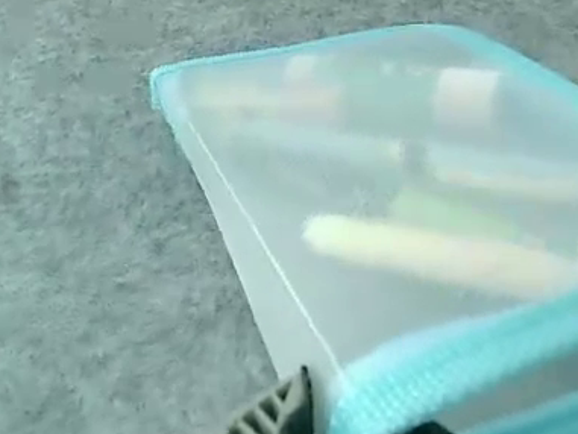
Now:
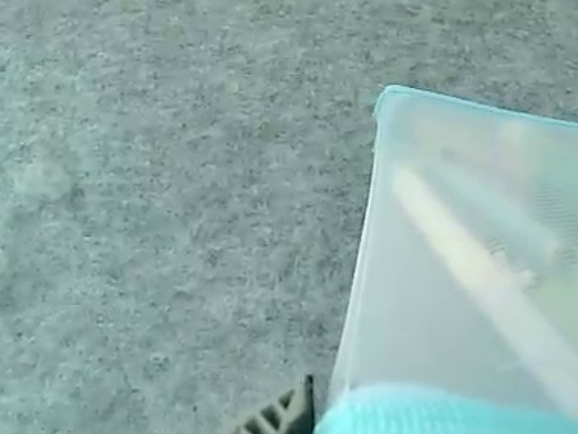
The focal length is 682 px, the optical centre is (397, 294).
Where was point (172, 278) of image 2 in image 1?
[113, 270]
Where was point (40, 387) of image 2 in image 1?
out of view
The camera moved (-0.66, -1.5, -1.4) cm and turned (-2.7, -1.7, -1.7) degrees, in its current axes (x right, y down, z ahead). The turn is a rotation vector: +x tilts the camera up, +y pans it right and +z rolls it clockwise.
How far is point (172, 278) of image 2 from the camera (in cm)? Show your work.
Same point in image 1: (113, 270)
Lens distortion: small
Without the rotation = (113, 270) rotated by (2.7, 1.7, 1.7) degrees = (137, 230)
Parallax in y = 230 − 278 = -48 px
Pixels from centre = 230 − 294 = -64 px
Depth = (focal length × move down − pixels from centre × move ahead) / parallax = (682 × (-1.5) − (-64) × (-1.4)) / (-48) = (-1023 − 89.6) / (-48) = -1112.6 / (-48) = 23.2 cm
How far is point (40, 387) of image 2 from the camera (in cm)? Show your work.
Same point in image 1: out of view, so can't triangulate
Depth by eye ≈ 22.0 cm
